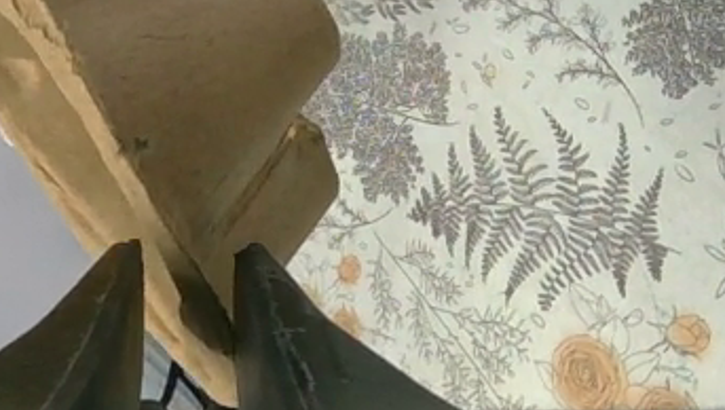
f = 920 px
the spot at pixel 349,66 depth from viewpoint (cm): 57.9
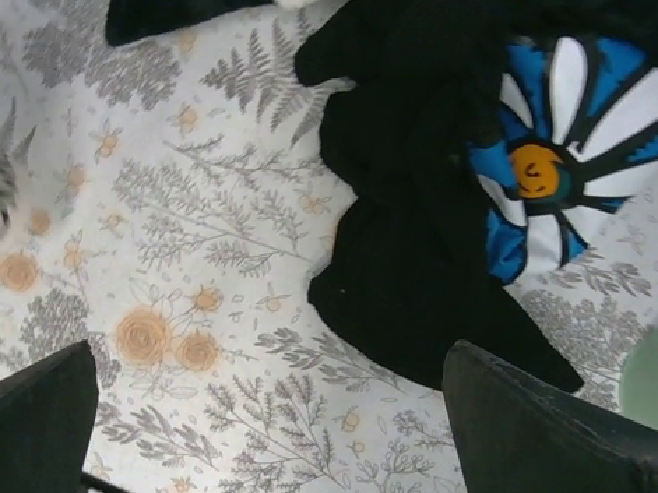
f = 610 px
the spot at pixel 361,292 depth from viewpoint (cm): 40.4
